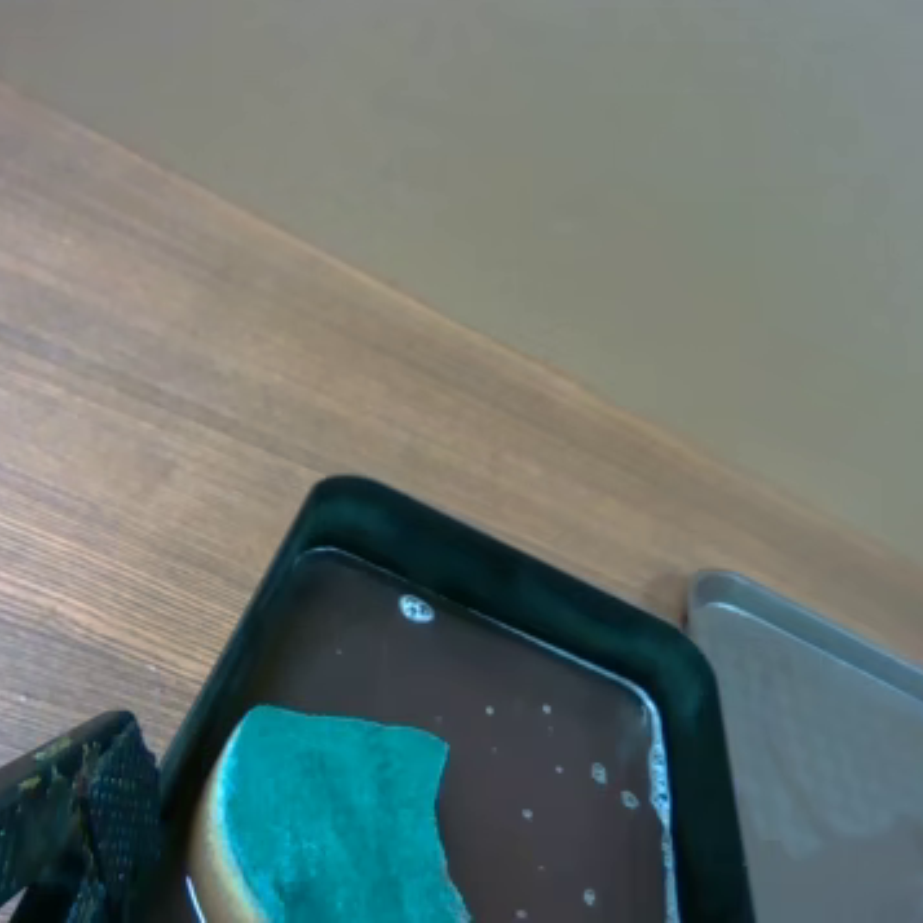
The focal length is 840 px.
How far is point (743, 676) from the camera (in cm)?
44.3
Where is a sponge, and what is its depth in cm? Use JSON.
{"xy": [311, 836], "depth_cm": 22.0}
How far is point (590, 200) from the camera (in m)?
0.57
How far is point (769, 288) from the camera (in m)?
0.60
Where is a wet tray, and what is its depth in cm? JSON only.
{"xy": [409, 626], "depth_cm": 33.5}
